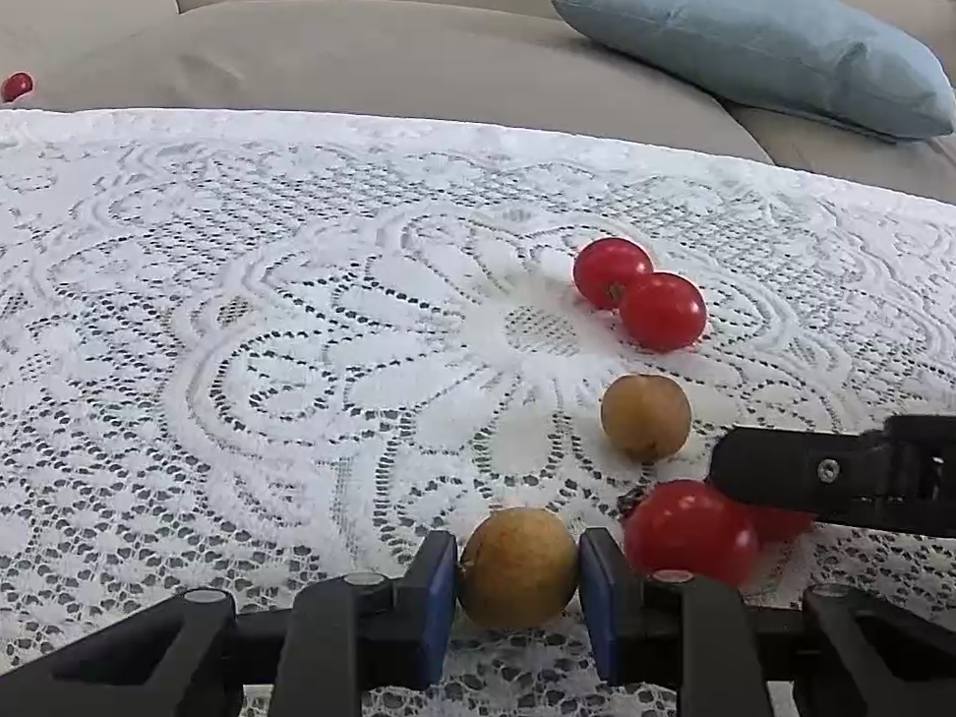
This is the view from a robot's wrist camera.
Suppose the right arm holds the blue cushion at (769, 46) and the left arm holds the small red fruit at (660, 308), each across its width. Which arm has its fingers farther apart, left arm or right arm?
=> right arm
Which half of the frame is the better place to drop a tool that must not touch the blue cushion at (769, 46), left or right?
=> left
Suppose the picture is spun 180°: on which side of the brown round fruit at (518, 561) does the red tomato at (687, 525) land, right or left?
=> left
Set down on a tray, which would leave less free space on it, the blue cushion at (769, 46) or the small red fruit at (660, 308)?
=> the blue cushion
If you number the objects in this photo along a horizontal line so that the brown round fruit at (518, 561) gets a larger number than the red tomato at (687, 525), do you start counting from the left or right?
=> right
